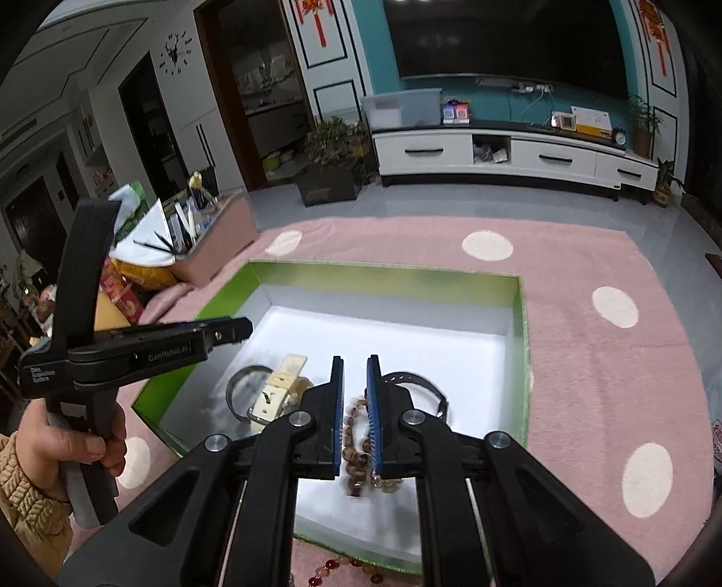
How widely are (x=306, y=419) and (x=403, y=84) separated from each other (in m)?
2.03

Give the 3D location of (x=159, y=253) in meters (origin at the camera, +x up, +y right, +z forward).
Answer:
(0.068, -0.334, 0.380)

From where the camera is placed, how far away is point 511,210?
50.07 inches

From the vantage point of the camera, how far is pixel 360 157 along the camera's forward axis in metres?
1.69

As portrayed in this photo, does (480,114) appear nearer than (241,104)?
Yes

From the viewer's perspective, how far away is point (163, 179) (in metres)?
2.94

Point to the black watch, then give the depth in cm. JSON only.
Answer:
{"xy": [430, 385], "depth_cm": 19.5}

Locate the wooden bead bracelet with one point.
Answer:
[349, 443]

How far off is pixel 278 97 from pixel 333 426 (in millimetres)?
4339

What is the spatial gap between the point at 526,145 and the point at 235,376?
5.734 ft

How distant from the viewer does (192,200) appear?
0.48 meters

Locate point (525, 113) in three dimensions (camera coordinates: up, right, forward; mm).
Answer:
(1198, 1121, 1297)

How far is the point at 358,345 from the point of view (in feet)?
0.88

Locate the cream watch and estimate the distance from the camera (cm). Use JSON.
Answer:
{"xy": [280, 393], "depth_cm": 17.6}

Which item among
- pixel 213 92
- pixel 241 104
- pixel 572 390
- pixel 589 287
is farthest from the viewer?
pixel 241 104

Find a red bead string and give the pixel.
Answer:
(334,570)

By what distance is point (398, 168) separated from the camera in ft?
5.26

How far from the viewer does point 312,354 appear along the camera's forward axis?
10.59 inches

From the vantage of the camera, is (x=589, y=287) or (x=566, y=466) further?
(x=589, y=287)

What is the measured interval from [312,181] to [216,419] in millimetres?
1651

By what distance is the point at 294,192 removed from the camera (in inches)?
83.10
